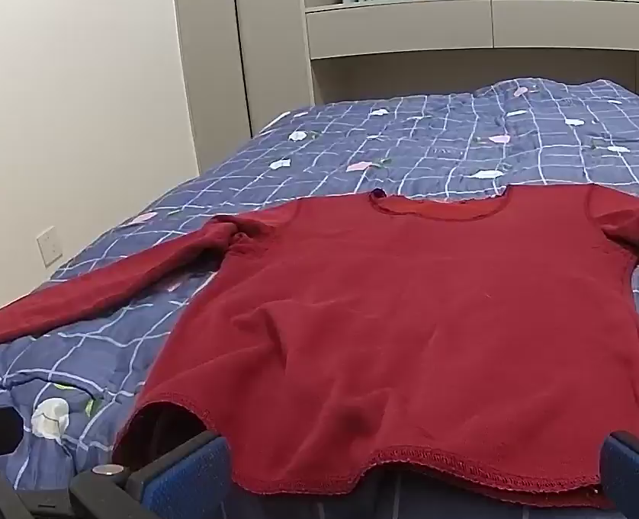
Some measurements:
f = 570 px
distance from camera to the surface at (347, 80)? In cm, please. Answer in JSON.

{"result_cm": 219.7}

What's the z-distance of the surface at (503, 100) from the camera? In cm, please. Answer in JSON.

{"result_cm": 138.0}

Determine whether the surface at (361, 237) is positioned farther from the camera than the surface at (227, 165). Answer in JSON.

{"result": false}

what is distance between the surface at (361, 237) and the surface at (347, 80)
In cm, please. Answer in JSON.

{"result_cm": 173.3}

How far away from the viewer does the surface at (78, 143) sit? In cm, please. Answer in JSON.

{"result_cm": 168.4}

